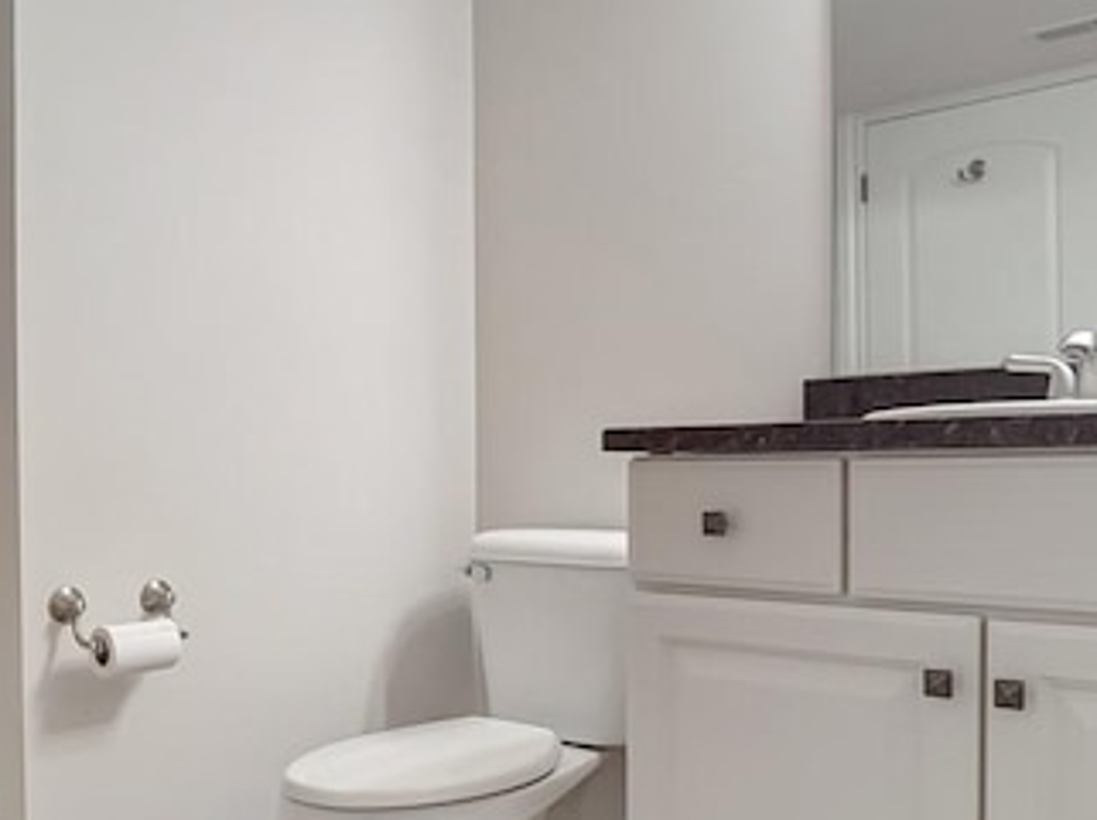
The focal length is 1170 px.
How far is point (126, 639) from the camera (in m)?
1.83
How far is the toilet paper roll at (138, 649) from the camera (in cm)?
183.7
